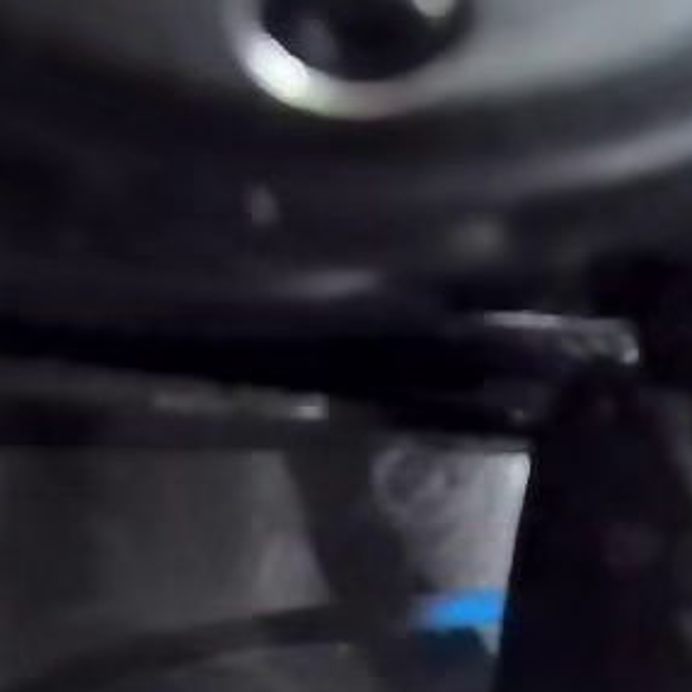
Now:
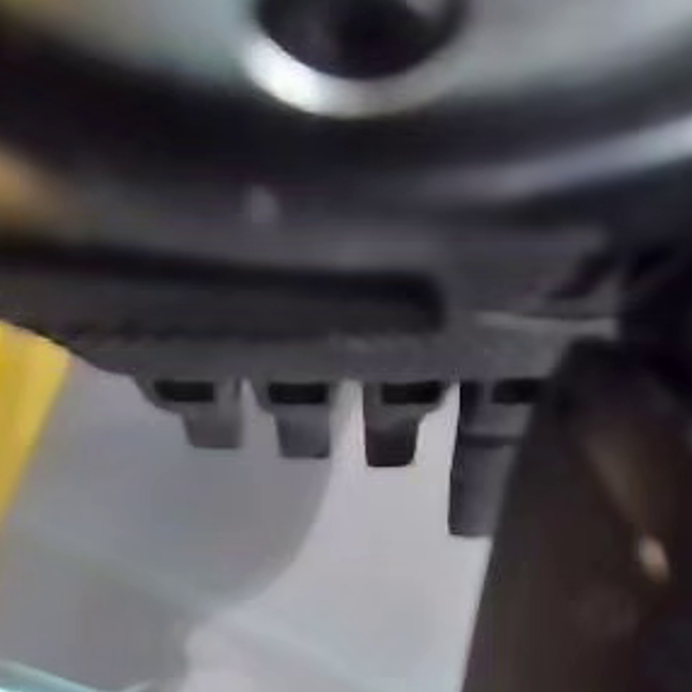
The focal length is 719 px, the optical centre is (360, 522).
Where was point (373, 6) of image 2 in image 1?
on the gripper
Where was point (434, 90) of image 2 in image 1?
moved
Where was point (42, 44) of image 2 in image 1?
on the gripper
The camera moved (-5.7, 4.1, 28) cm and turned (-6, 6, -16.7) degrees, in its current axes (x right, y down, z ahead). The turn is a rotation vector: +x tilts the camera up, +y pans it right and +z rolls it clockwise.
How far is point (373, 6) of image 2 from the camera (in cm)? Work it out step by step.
Match in image 1: it moves with the camera, so can't triangulate
Estimated depth ≈ 4.4 cm
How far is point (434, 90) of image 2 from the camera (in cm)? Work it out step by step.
Match in image 1: it moved, so can't triangulate
Estimated depth ≈ 4.6 cm
